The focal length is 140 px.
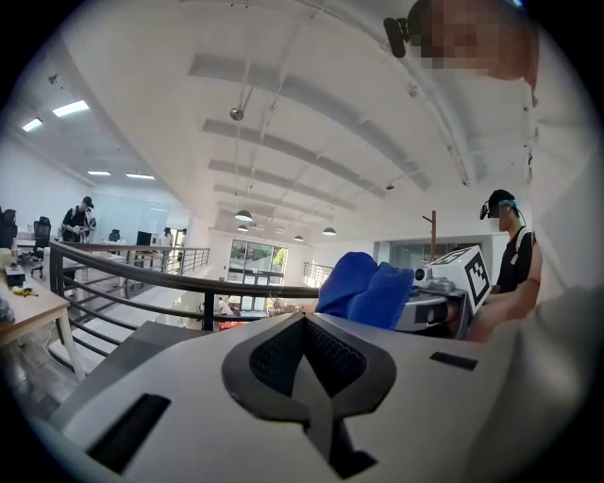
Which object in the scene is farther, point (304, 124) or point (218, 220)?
point (218, 220)

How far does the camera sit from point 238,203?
5589 mm

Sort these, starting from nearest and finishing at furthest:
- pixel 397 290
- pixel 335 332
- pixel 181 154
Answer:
pixel 335 332
pixel 397 290
pixel 181 154

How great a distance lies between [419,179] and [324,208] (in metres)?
3.475

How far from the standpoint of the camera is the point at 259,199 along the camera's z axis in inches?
198.59

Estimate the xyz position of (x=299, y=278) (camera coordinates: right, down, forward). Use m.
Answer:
(-0.124, 1.683, 6.720)

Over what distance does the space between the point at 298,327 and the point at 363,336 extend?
4.8cm

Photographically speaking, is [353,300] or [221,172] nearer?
[353,300]

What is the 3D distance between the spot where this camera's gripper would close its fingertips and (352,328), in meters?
0.038

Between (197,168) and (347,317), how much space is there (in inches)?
176.83

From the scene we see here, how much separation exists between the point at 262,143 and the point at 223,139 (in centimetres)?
101.0

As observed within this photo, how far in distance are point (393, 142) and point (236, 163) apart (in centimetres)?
377.2

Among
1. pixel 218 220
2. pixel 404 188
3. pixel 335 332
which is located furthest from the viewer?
pixel 218 220

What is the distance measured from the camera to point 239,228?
6.074 meters

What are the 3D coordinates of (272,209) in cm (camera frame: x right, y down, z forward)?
(-131.6, -149.2, 610.5)

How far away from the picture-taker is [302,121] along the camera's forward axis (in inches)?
87.99

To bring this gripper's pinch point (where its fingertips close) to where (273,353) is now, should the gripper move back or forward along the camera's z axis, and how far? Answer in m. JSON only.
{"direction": "back", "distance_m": 0.039}

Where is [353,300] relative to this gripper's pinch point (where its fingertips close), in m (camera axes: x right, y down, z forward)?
(0.045, 0.006, 0.029)

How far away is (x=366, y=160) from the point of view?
3.009 m

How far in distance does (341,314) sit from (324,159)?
393.2cm

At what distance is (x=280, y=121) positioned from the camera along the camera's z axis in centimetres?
226.7

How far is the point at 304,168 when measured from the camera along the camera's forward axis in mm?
3669

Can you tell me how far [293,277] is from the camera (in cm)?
667.1

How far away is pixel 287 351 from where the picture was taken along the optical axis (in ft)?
0.275

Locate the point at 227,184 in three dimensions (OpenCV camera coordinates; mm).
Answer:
(-2630, -2107, 4513)

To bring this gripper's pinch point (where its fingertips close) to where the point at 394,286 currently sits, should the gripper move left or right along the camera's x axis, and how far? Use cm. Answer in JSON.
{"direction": "right", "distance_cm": 8.2}

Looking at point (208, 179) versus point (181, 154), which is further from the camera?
point (208, 179)
